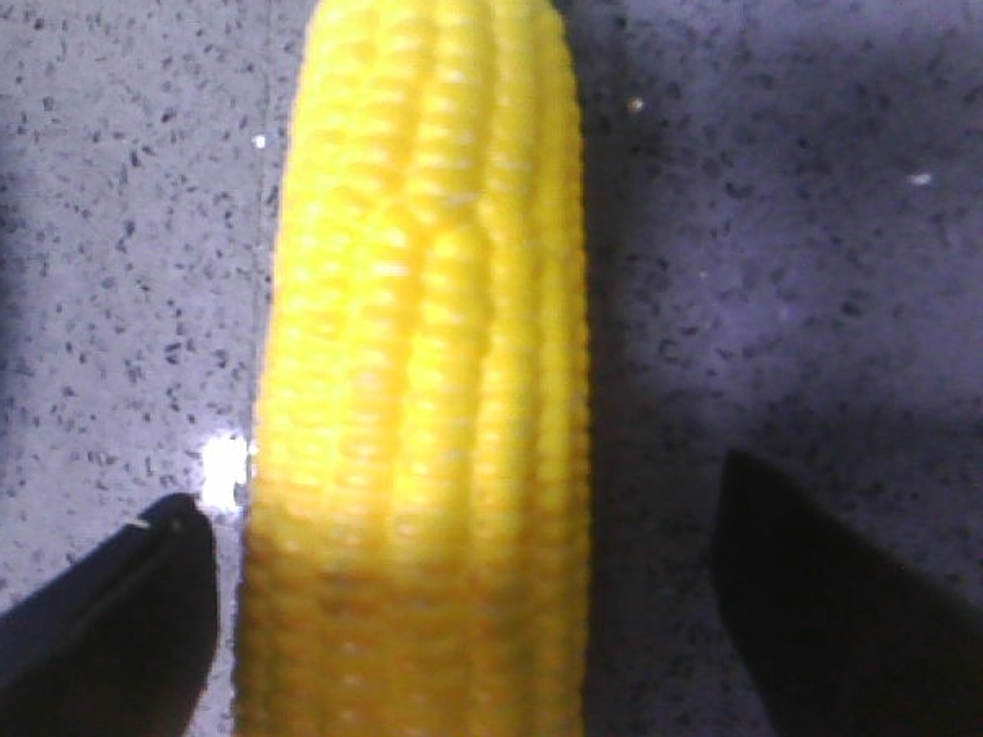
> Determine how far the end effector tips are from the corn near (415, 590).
About 25mm
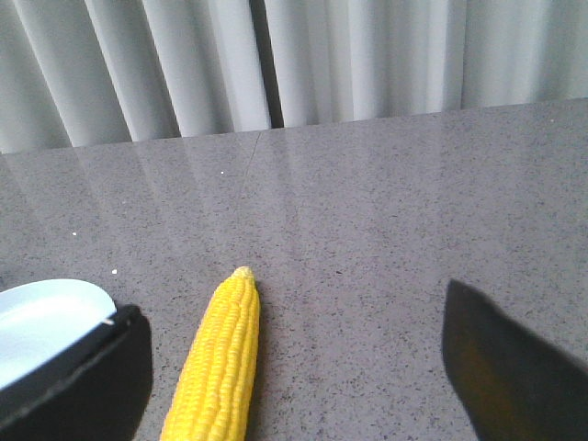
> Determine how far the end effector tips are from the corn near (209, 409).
About 185mm
